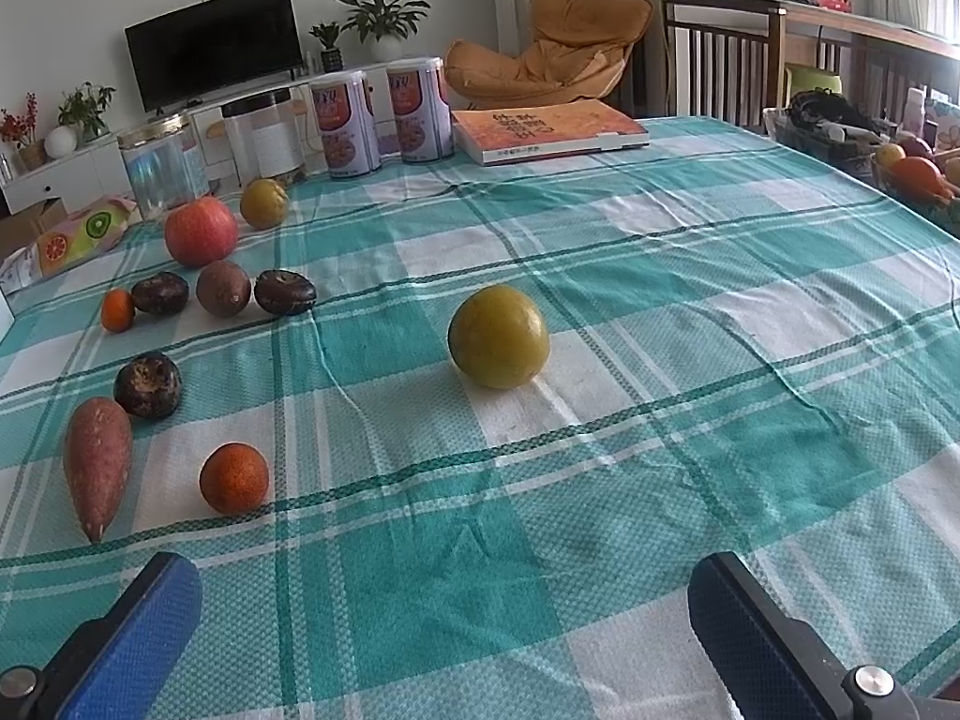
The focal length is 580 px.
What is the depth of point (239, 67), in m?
2.446
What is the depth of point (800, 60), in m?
1.995
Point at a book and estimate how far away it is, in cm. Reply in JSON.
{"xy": [492, 136], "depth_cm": 60.2}
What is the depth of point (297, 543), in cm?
22.9
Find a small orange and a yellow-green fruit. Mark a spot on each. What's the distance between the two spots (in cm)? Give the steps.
Small orange: at (232, 479), depth ≈ 23.3 cm
Yellow-green fruit: at (498, 331), depth ≈ 27.1 cm
Gap in the image plane ≈ 13.3 cm
Depth gap = 27.1 - 23.3 = 3.8 cm
Distance = √(gap in the image plane² + depth gap²) = √(13.3² + 3.8²) = 13.8 cm
